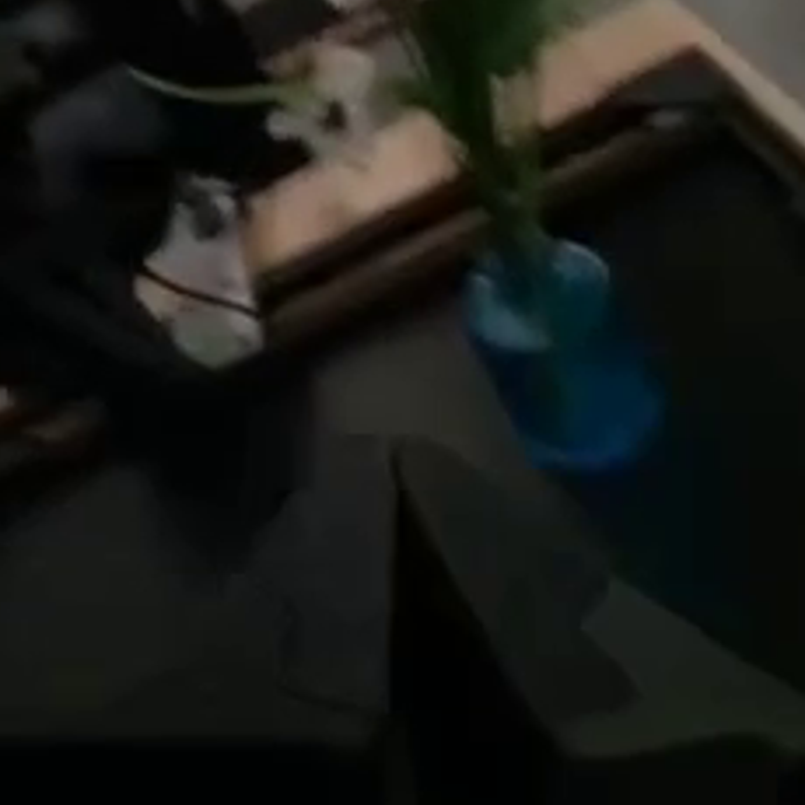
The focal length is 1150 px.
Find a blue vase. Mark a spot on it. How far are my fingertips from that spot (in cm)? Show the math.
Where the fingertips would meet: at (393, 479), depth ≈ 10.9 cm
Blue vase: at (561, 355), depth ≈ 46.5 cm
Ahead = object depth - fingertip depth = 46.5 - 10.9 = 35.6 cm
Right of the fingertips ≈ 10.3 cm
Down from the fingertips ≈ 1.0 cm
Distance = √(ahead² + right² + down²) = √(35.6² + 10.3² + 1.0²) = 37.1 cm
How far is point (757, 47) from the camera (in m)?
2.08
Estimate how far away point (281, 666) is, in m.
0.06
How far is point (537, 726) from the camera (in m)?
0.06
